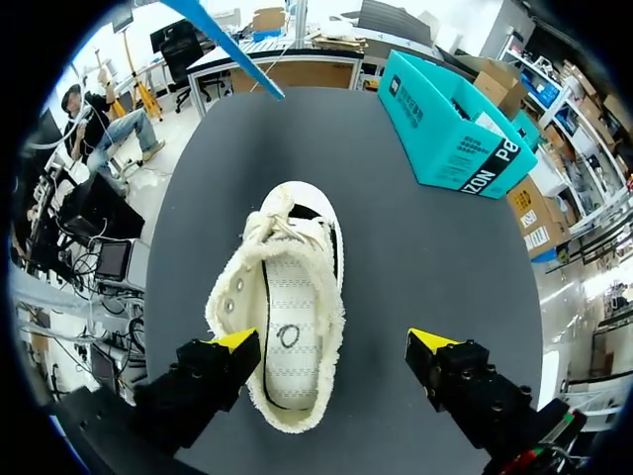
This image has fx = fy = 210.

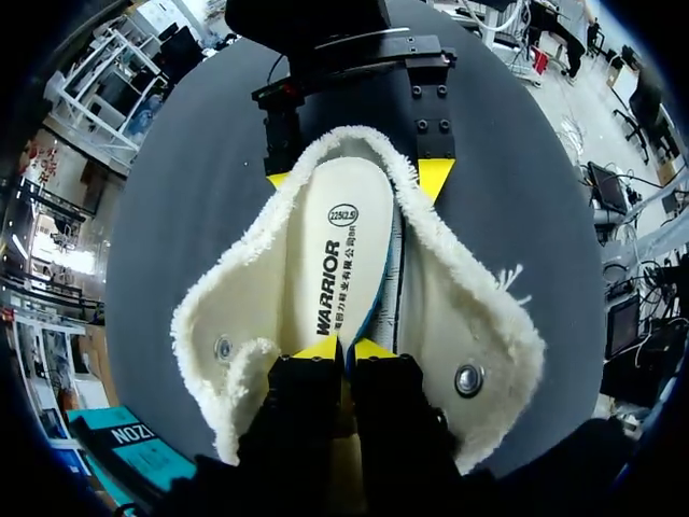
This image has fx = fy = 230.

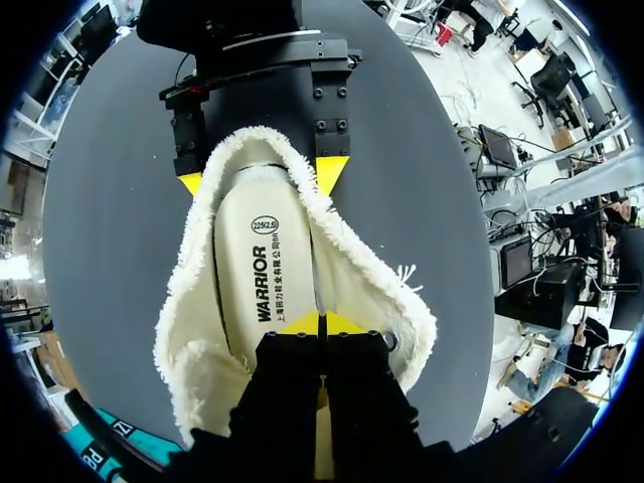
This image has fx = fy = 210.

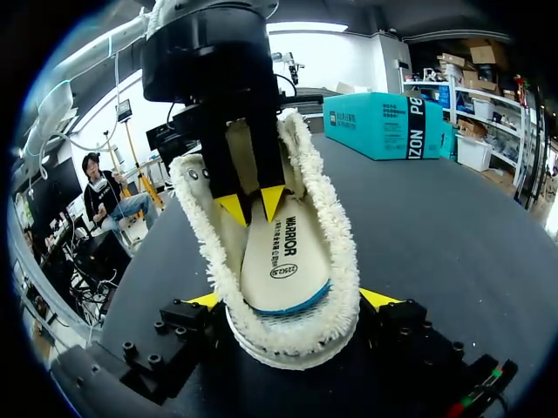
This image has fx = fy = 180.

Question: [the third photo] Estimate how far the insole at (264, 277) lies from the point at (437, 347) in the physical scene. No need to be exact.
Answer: Roughly 0.17 m.

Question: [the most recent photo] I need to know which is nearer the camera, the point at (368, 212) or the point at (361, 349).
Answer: The point at (361, 349).

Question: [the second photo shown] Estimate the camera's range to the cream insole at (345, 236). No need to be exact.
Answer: Roughly 0.11 m.

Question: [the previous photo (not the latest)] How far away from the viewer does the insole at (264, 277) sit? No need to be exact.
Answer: Roughly 0.13 m.

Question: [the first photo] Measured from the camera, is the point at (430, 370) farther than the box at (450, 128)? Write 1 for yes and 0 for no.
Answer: 0

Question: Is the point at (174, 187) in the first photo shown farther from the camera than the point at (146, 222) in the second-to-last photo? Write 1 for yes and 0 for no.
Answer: 1

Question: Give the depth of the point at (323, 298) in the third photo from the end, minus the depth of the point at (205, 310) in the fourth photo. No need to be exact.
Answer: 0.03 m.

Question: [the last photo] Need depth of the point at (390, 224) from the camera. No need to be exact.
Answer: Roughly 0.17 m.

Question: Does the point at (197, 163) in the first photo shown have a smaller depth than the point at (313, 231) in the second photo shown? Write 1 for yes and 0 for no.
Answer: 0

